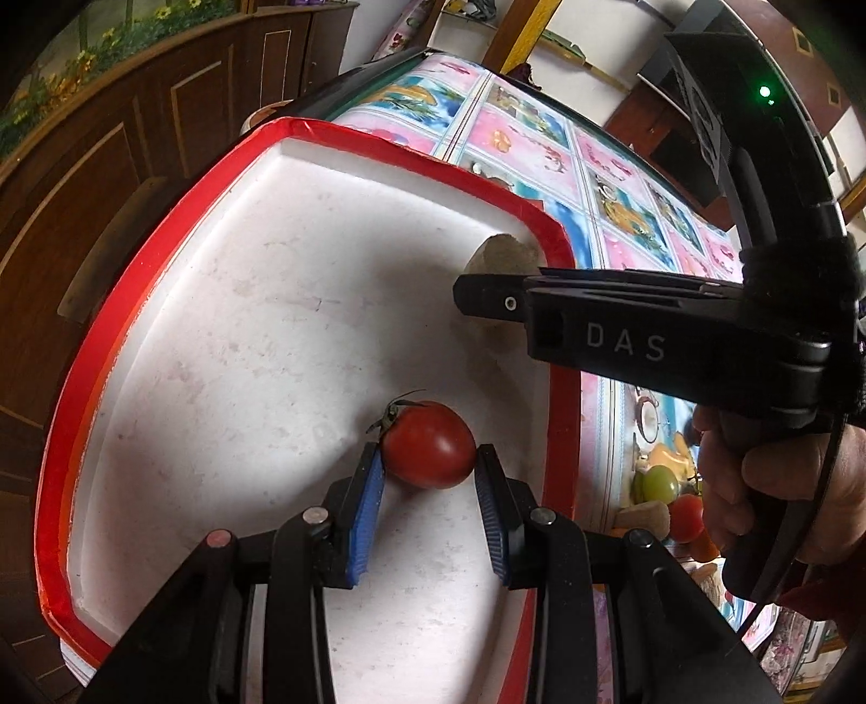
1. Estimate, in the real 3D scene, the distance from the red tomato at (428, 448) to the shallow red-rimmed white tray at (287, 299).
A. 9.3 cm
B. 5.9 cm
A. 9.3 cm
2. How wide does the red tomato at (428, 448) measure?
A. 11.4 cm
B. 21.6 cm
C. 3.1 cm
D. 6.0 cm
C. 3.1 cm
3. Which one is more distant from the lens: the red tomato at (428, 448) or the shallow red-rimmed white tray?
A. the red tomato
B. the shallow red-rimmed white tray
B. the shallow red-rimmed white tray
